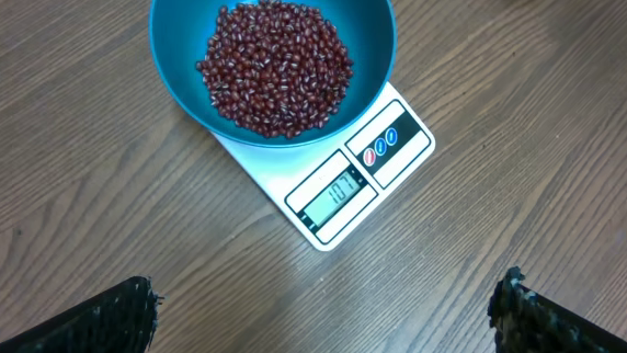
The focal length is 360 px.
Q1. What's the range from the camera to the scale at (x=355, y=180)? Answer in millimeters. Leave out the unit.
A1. 318

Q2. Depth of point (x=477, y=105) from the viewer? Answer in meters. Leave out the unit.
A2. 0.358

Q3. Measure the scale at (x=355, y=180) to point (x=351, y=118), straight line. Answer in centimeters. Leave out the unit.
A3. 8.1

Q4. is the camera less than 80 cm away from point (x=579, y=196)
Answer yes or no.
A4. yes

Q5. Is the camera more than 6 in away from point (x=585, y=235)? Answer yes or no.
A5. yes

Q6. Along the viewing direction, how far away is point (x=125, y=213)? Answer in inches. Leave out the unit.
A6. 12.4

